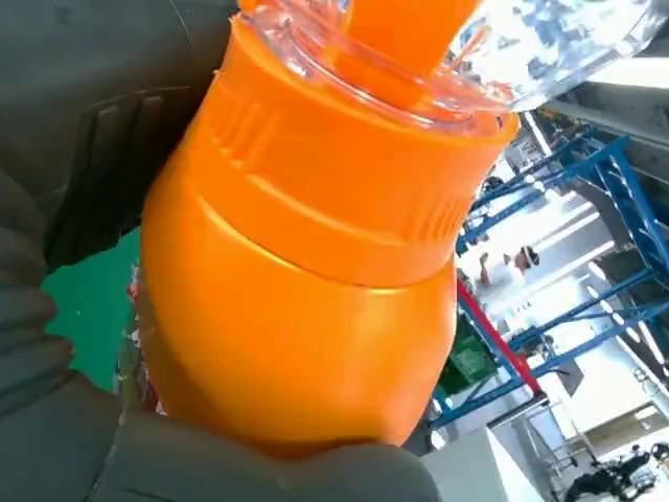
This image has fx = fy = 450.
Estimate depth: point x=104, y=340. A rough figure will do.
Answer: 453 mm.
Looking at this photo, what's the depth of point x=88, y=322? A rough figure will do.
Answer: 452 mm.
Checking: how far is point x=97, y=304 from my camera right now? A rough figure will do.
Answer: 475 mm.
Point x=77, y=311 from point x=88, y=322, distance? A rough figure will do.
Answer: 15 mm.
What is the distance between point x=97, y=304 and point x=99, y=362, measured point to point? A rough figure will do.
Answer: 68 mm.
